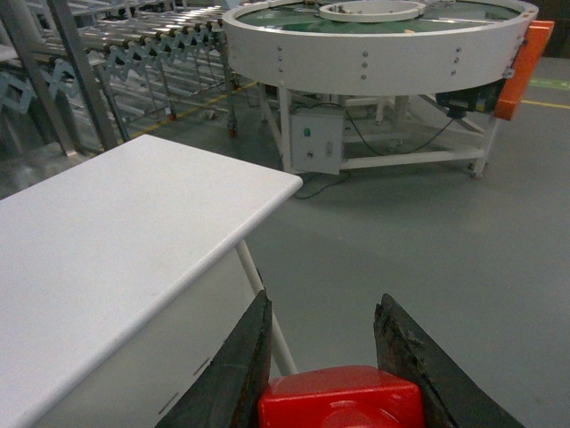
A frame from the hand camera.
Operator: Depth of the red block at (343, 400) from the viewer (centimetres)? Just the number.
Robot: 6.8
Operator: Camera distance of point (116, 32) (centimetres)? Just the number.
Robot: 209.9
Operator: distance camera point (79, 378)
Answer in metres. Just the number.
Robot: 0.408
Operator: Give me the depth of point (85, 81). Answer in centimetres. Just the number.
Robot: 109.7
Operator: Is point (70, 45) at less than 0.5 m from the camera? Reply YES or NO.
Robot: NO
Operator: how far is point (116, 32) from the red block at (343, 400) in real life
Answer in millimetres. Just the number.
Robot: 2561
